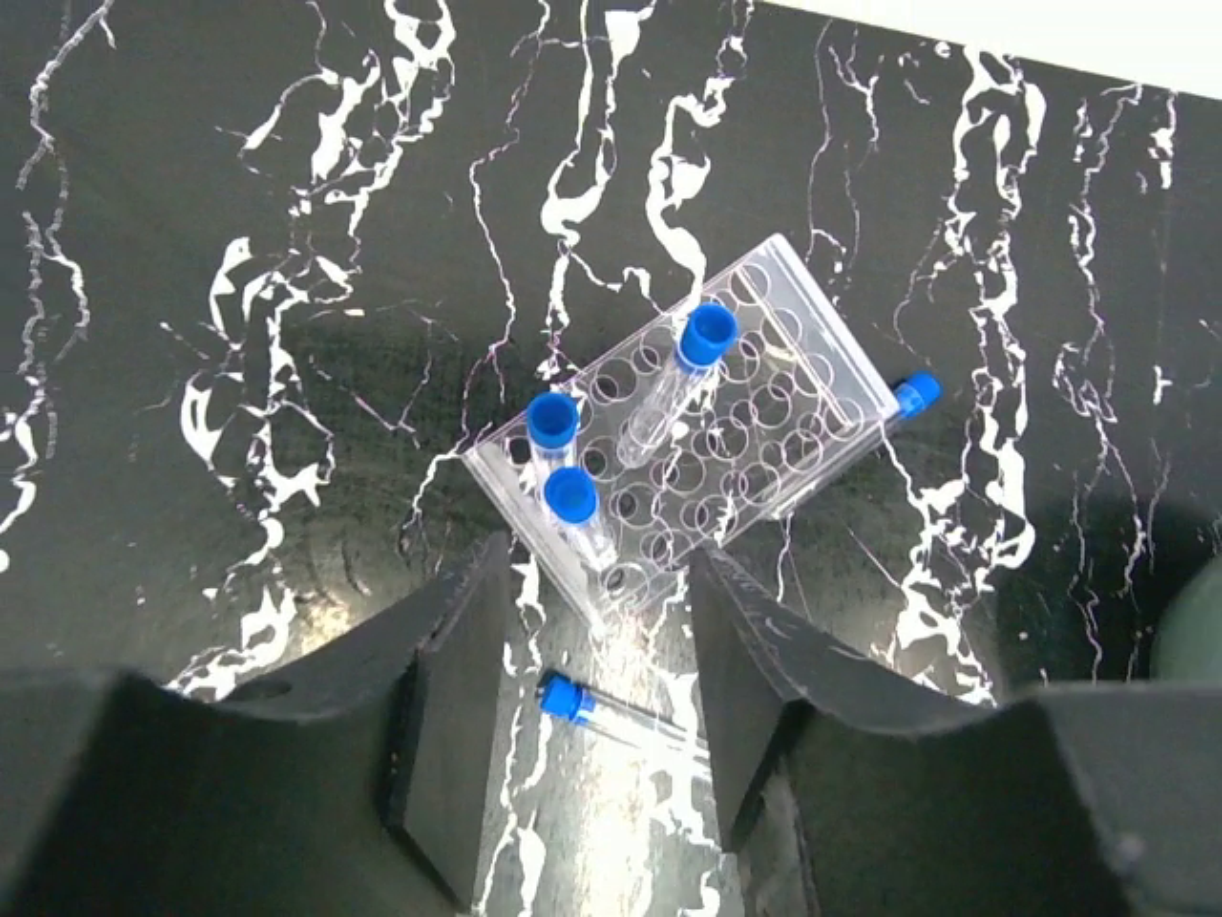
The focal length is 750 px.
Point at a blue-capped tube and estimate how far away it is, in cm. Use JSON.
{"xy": [711, 329], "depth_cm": 19.9}
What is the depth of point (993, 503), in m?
0.302
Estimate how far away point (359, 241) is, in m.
0.267
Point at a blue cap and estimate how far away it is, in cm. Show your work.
Pixel: (548, 411)
Edges: (551, 392), (551, 447)
Apparent size = 447 − 392 = 55 px
Actual size ≈ 1.4 cm
Distance = focal length × actual size / apparent size = 750 × 1.4 / 55 = 19.1 cm
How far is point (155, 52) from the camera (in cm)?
25.8
